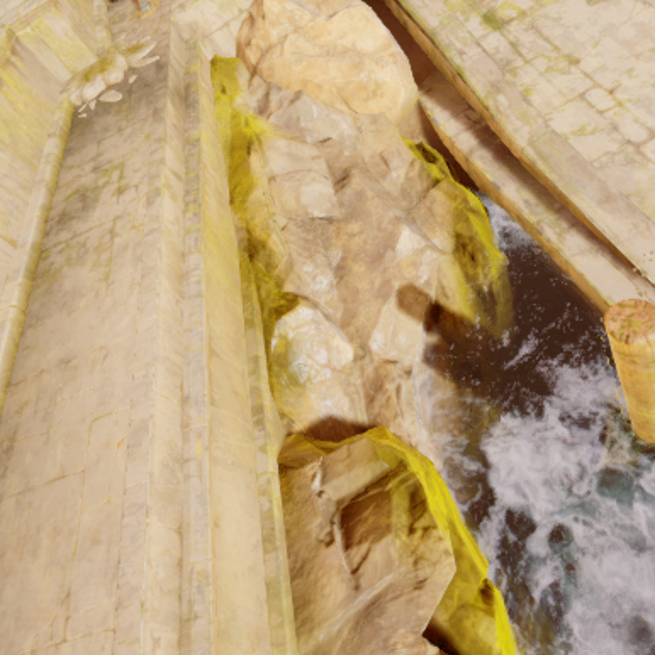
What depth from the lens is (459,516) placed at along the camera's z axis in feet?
19.0

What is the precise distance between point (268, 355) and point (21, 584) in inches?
119

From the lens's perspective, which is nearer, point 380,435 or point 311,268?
point 380,435

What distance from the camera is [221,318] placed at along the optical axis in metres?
5.63

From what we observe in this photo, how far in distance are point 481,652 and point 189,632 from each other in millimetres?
2349

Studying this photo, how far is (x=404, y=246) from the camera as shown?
264 inches

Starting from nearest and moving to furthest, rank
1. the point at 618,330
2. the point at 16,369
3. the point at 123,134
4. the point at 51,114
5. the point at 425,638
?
the point at 618,330
the point at 425,638
the point at 16,369
the point at 123,134
the point at 51,114

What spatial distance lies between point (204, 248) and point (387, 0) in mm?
6103

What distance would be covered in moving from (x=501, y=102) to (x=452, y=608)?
5878 mm

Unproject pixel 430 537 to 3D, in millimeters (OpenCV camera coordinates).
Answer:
(848, 1690, 4719)

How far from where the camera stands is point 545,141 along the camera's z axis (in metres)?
6.59

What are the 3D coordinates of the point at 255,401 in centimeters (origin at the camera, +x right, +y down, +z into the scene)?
(-72, 70, 559)

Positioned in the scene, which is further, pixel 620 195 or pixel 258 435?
pixel 620 195

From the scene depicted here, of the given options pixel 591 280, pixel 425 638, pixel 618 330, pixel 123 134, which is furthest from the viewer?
pixel 123 134

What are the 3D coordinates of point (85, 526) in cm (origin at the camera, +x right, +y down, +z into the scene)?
(-169, 136, 399)

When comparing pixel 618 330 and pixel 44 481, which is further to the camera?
pixel 44 481

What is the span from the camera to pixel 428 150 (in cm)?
781

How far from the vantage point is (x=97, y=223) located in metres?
5.84

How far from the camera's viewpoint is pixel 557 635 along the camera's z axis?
215 inches

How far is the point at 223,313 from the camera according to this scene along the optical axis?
5711 millimetres

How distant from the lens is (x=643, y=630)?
18.0 feet

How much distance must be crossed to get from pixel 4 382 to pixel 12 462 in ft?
2.69

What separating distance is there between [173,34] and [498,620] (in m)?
8.36
